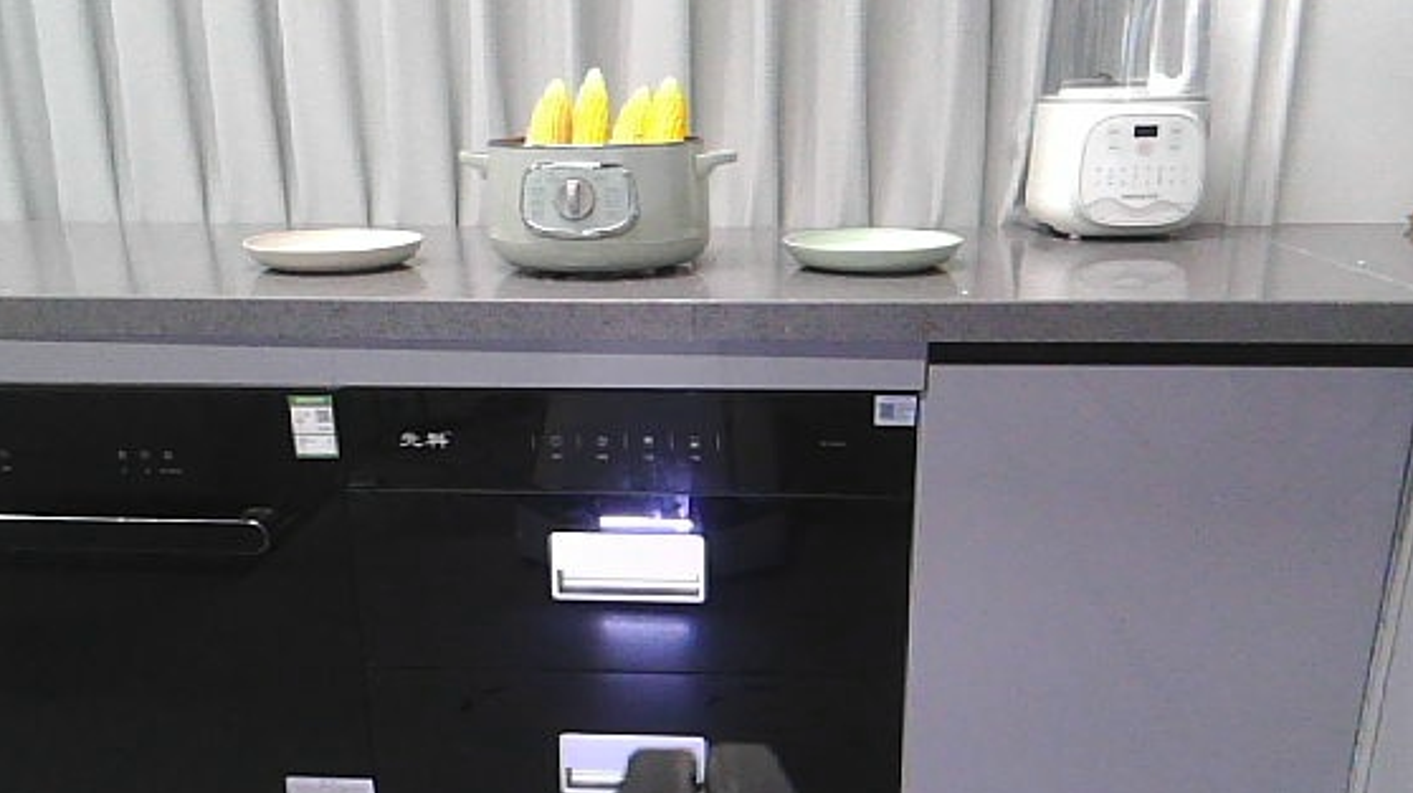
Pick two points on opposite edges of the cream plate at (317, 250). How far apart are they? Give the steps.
True span ≈ 17.3 cm
Opposite edges: (249, 250), (414, 250)
Apparent span = 414 - 249 = 165 px
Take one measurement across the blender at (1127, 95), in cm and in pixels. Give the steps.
True span ≈ 19.5 cm
Opposite edges: (1041, 93), (1206, 98)
Apparent span = √((1206 - 1041)² + (98 - 93)²) = 165 px
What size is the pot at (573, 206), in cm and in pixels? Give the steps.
True span ≈ 23.4 cm
Opposite edges: (487, 206), (707, 206)
Apparent span = 707 - 487 = 220 px
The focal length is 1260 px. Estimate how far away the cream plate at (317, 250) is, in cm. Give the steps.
Distance = focal length × true span / apparent span = 1260 × 17.3 / 165 = 132.1 cm
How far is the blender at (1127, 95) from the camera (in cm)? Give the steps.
Distance = focal length × true span / apparent span = 1260 × 19.5 / 165 = 148.9 cm
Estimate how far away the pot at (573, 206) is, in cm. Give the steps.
Distance = focal length × true span / apparent span = 1260 × 23.4 / 220 = 134.0 cm
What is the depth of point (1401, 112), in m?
1.69
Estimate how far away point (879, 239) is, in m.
1.47
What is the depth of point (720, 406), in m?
1.25
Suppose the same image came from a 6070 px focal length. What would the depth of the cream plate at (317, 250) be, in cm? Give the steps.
Distance = focal length × true span / apparent span = 6070 × 17.3 / 165 = 636.4 cm
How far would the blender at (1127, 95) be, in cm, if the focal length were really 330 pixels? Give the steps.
Distance = focal length × true span / apparent span = 330 × 19.5 / 165 = 39.0 cm
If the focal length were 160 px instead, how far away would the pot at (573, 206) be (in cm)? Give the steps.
Distance = focal length × true span / apparent span = 160 × 23.4 / 220 = 17.0 cm
